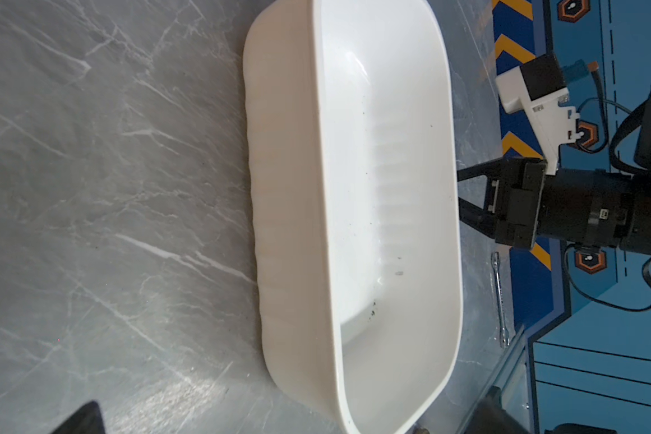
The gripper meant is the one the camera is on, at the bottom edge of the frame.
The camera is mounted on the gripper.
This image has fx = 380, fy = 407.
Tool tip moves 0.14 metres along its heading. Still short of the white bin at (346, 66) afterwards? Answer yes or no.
Yes
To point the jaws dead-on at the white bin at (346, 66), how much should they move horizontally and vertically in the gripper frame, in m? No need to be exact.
Right 0.04 metres, up 0.05 metres
